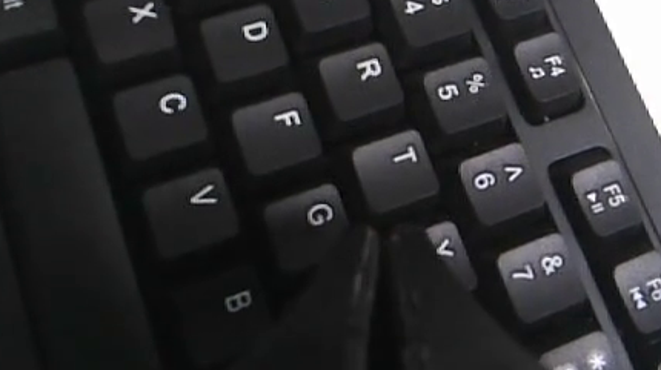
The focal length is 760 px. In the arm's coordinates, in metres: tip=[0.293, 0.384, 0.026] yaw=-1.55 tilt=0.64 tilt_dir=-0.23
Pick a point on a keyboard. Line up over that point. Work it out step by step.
Keyboard: pixel (249, 33)
Where the gripper would land: (362, 320)
Offset right in the picture ≈ -0.022 m
Offset up in the picture ≈ 0.052 m
Picture right, in the arm's axes = (cos(yaw), sin(yaw)) = (cos(-1.55), sin(-1.55)) = (0.021, -1.000)
Picture up, in the arm's axes = (-sin(yaw), cos(yaw)) = (1.000, 0.021)
Move = offset right · picture right + offset up · picture up = -0.022 · (0.021, -1.000) + 0.052 · (1.000, 0.021) = (0.052, 0.023) m
New position = tip + move = (0.293, 0.384) + (0.052, 0.023) = (0.345, 0.407) m
Distance to move = √(0.052² + 0.023²) = 0.057 m
Lined up to begin with (within 0.02 m)? 0.057 ≥ 0.02, so no
